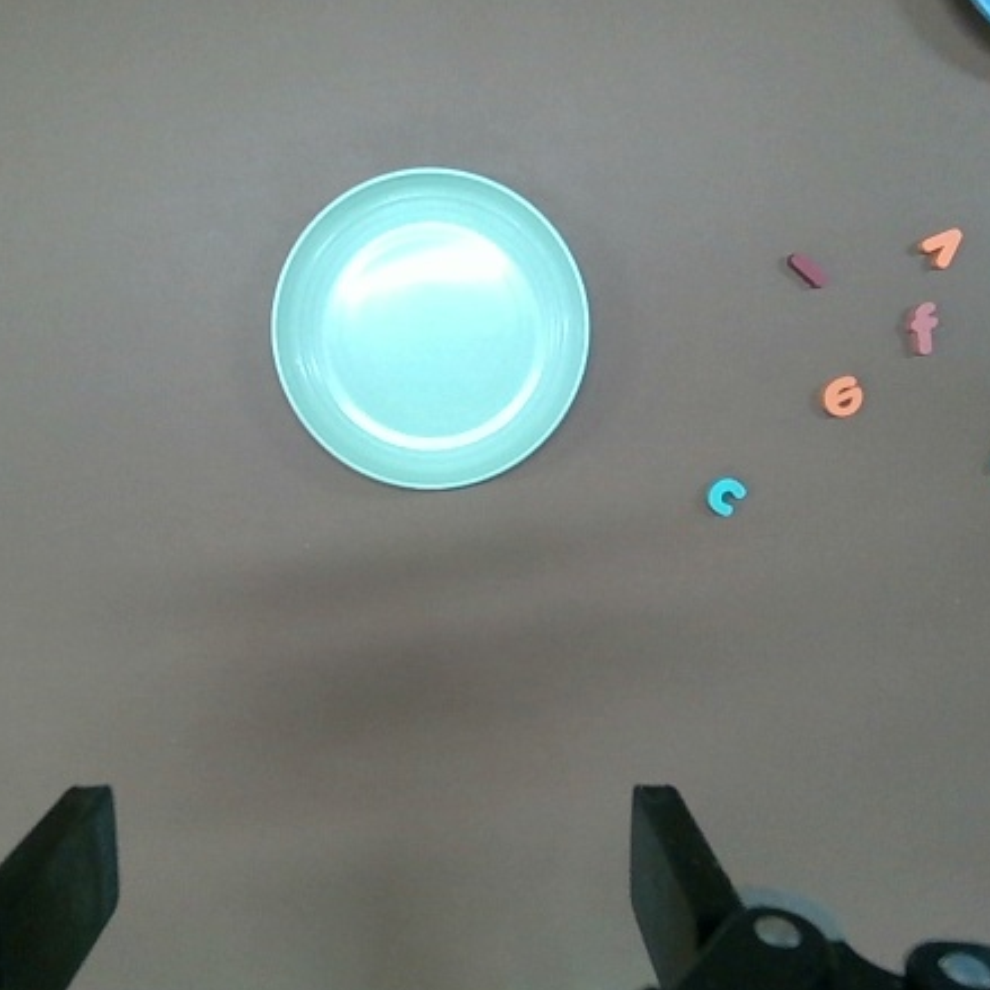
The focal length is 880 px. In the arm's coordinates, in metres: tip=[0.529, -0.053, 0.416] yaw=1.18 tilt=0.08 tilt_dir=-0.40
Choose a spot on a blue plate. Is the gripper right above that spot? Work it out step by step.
Blue plate: pixel (431, 312)
Spot straight below the gripper: (415, 463)
Error right in the image ≈ 0.011 m
Error up in the image ≈ 0.096 m
Image right, in the arm's axes = (cos(yaw), sin(yaw)) = (cos(1.18), sin(1.18)) = (0.381, 0.925)
Image up, in the arm's axes = (-sin(yaw), cos(yaw)) = (-0.925, 0.381)
Move = error right × image right + error up × image up = 0.011 × (0.381, 0.925) + 0.096 × (-0.925, 0.381) = (-0.085, 0.047) m
Target = tip + move = (0.529, -0.053) + (-0.085, 0.047) = (0.444, -0.006) m
Distance to move = √((-0.085)² + 0.047²) = 0.097 m
Lined up (within 0.02 m)? 0.097 ≥ 0.02, so no
